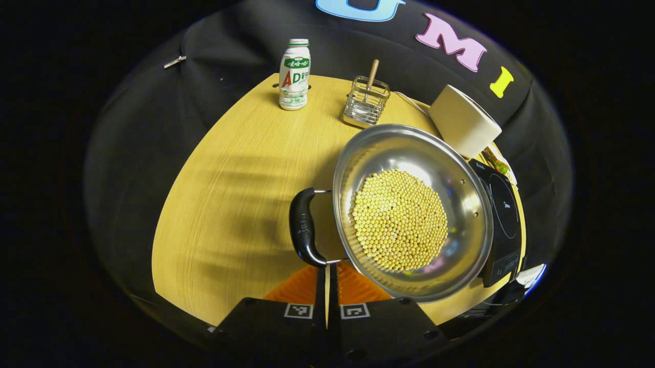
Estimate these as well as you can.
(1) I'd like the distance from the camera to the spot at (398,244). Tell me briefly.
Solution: Approximately 8.1 inches.
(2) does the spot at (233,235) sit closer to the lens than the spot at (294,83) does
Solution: yes
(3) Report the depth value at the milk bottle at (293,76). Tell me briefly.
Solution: It's 9.6 inches away.
